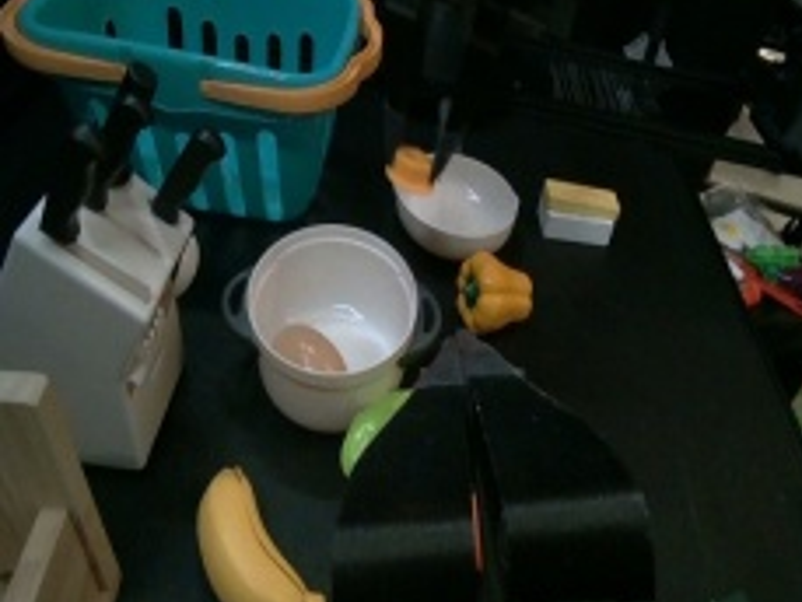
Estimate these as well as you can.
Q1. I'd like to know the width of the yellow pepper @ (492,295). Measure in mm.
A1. 56 mm

